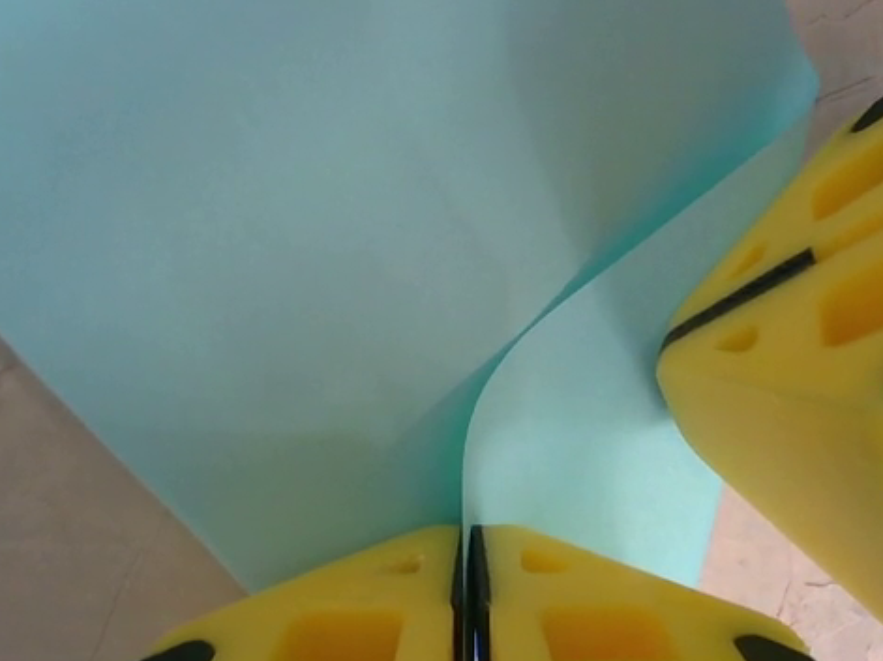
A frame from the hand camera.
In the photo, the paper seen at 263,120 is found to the left of the gripper.
